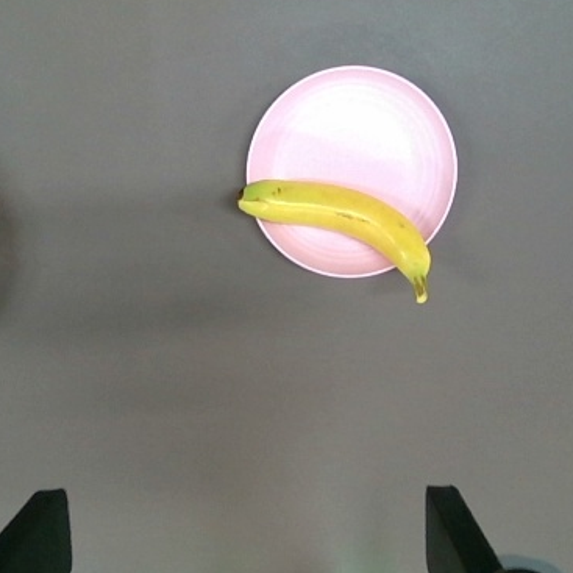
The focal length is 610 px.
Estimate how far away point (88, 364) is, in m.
0.646
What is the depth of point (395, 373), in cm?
64.6
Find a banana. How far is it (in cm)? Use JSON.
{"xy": [289, 202], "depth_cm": 54.6}
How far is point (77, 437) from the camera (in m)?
0.670
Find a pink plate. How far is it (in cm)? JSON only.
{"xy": [355, 127], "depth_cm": 57.2}
